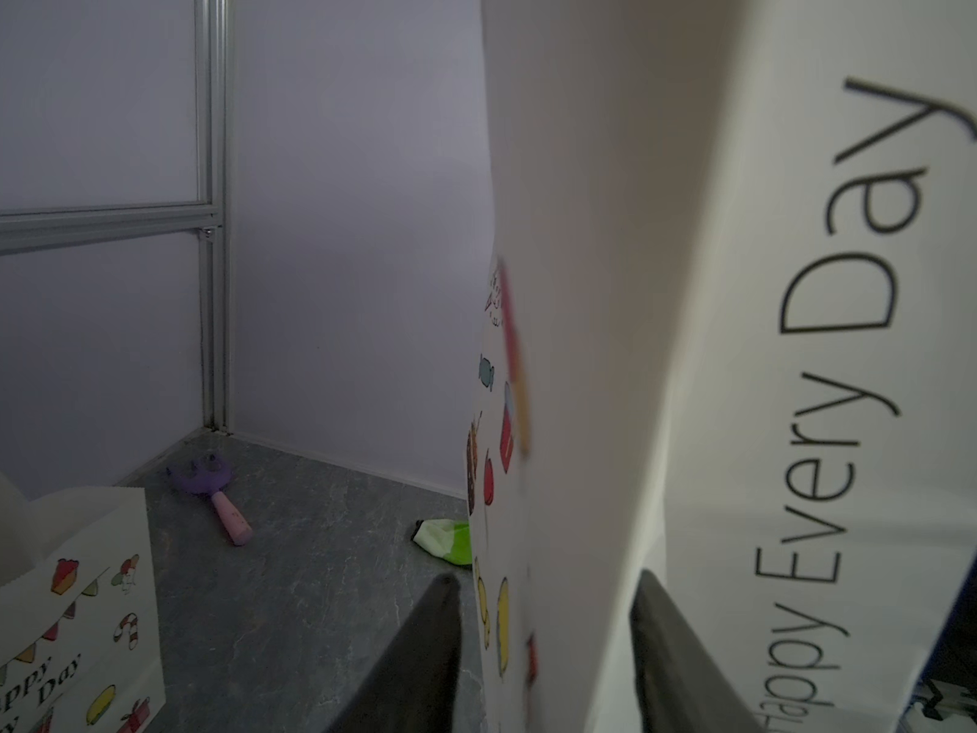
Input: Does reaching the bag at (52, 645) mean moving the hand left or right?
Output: left
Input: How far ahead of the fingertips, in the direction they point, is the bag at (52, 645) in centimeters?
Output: 11.6
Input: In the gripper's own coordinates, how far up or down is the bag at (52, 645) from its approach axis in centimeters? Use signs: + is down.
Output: +21.7
